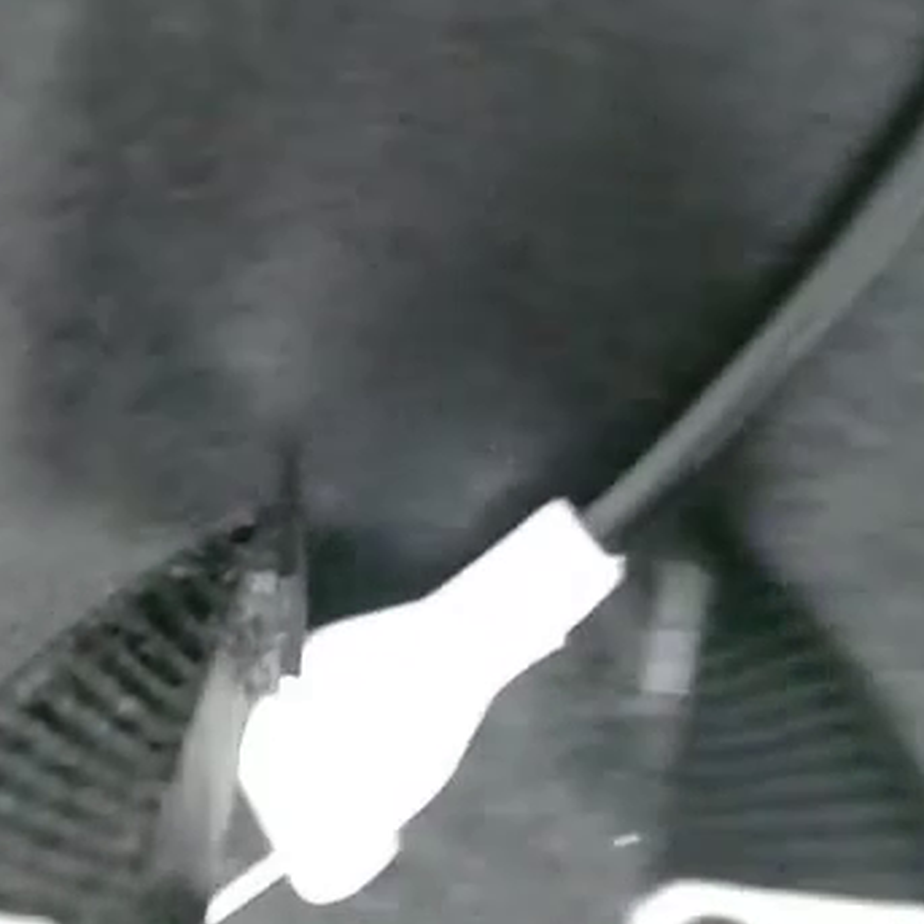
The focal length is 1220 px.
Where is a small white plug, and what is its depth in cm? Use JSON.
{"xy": [359, 736], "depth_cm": 12.2}
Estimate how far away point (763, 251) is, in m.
0.097
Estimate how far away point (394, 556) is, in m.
0.117
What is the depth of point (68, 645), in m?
0.103
